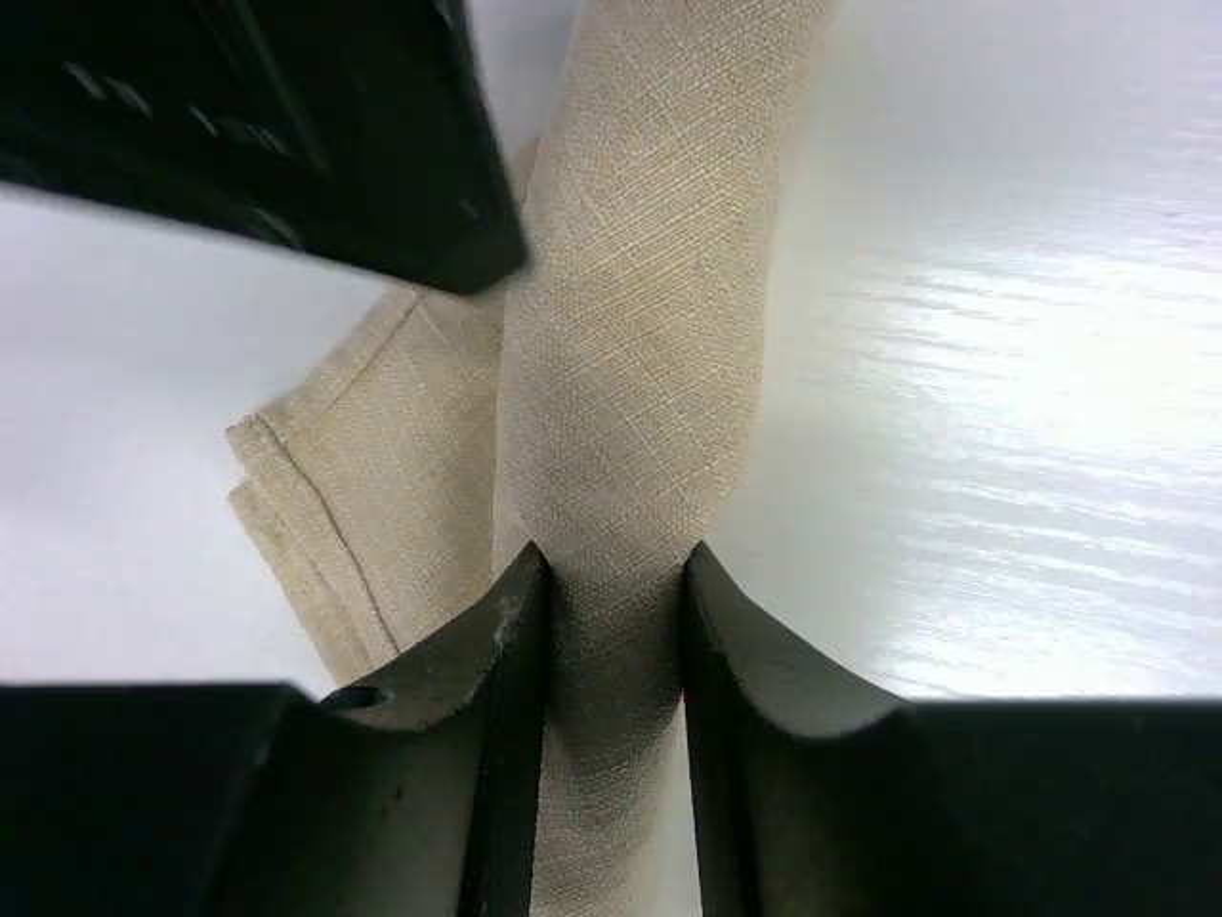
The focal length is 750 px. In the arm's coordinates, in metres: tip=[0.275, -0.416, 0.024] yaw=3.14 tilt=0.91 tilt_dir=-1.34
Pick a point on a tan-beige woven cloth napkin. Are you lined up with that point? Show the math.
Tan-beige woven cloth napkin: at (592, 390)
Where the gripper would land if it went straight down: (613, 555)
Error right in the picture ≈ 0.003 m
Error up in the picture ≈ 0.031 m
Picture right, in the arm's axes = (cos(yaw), sin(yaw)) = (cos(3.14), sin(3.14)) = (-1.000, 0.002)
Picture up, in the arm's axes = (-sin(yaw), cos(yaw)) = (-0.002, -1.000)
Move = error right * picture right + error up * picture up = 0.003 * (-1.000, 0.002) + 0.031 * (-0.002, -1.000) = (-0.003, -0.031) m
New position = tip + move = (0.275, -0.416) + (-0.003, -0.031) = (0.272, -0.447) m
Distance to move = sqrt((-0.003)^2 + (-0.031)^2) = 0.031 m
Lined up (within 0.02 m)? 0.031 >= 0.02, so no
